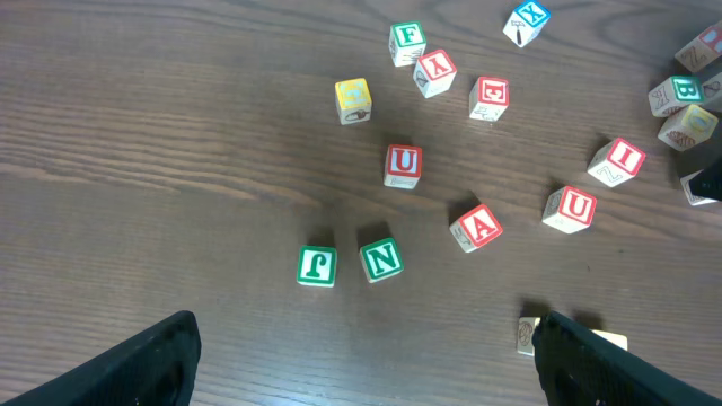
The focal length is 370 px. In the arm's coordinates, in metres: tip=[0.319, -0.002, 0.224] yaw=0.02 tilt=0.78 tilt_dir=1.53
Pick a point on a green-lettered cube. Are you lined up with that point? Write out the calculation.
Green-lettered cube: pixel (317, 261)
Going straight down, the gripper lands at: (344, 327)
Gap right in the picture ≈ -0.025 m
Gap up in the picture ≈ 0.053 m
Picture right, in the arm's axes = (cos(yaw), sin(yaw)) = (cos(0.02), sin(0.02)) = (1.000, 0.020)
Picture up, in the arm's axes = (-sin(yaw), cos(yaw)) = (-0.020, 1.000)
Move = gap right · picture right + gap up · picture up = -0.025 · (1.000, 0.020) + 0.053 · (-0.020, 1.000) = (-0.026, 0.052) m
New position = tip + move = (0.319, -0.002) + (-0.026, 0.052) = (0.293, 0.050) m
Distance to move = √((-0.026)² + 0.052²) = 0.058 m
Lined up (within 0.02 m)? 0.058 ≥ 0.02, so no
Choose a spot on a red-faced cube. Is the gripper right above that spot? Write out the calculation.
Red-faced cube: pixel (475, 229)
Going straight down, the gripper lands at: (344, 327)
Gap right in the picture ≈ 0.110 m
Gap up in the picture ≈ 0.082 m
Picture right, in the arm's axes = (cos(yaw), sin(yaw)) = (cos(0.02), sin(0.02)) = (1.000, 0.020)
Picture up, in the arm's axes = (-sin(yaw), cos(yaw)) = (-0.020, 1.000)
Move = gap right · picture right + gap up · picture up = 0.110 · (1.000, 0.020) + 0.082 · (-0.020, 1.000) = (0.108, 0.084) m
New position = tip + move = (0.319, -0.002) + (0.108, 0.084) = (0.427, 0.082) m
Distance to move = √(0.108² + 0.084²) = 0.137 m
Lined up (within 0.02 m)? 0.137 ≥ 0.02, so no
